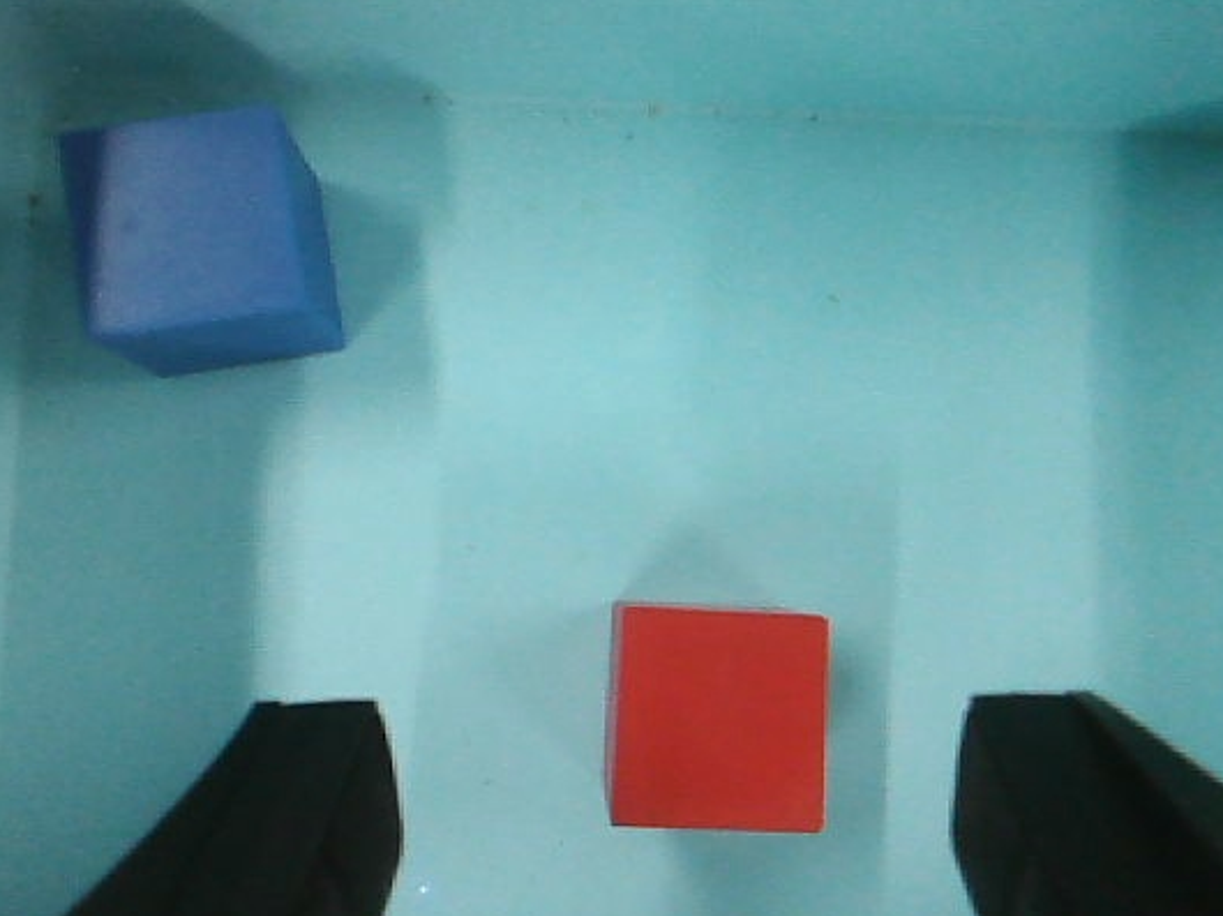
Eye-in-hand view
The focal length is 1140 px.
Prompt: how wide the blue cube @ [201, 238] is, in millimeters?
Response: 43 millimeters

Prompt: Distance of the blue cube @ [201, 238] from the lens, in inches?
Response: 7.6 inches

